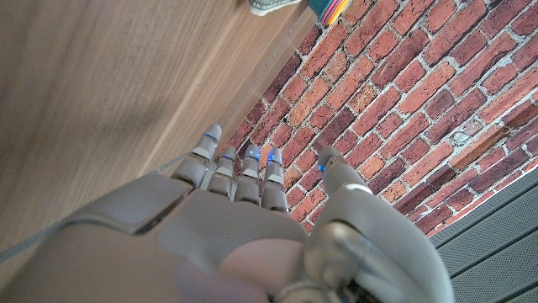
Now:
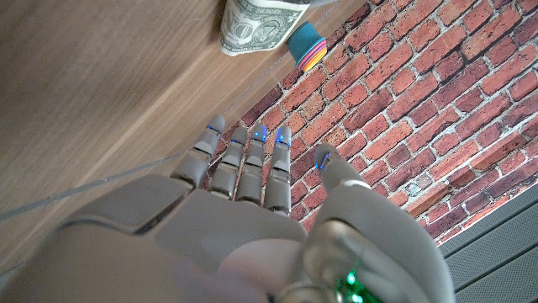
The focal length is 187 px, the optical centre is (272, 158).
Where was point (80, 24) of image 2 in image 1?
[133, 2]
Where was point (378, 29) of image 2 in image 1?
out of view
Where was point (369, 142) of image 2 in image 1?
[403, 95]
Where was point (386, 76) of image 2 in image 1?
[419, 13]
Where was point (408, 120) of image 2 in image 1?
[450, 60]
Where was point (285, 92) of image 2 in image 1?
[304, 58]
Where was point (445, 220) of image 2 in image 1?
[501, 167]
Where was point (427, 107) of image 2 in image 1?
[473, 39]
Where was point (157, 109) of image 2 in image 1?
[195, 92]
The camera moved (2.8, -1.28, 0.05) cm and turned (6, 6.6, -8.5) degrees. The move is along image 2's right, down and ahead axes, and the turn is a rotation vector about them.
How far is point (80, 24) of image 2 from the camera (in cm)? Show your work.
Match in image 1: (133, 2)
Lens distortion: small, but non-square pixels can throw off triangulation
Depth ≈ 10.2 cm
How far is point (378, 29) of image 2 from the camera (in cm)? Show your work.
Match in image 1: out of view, so can't triangulate
Depth ≈ 65.1 cm
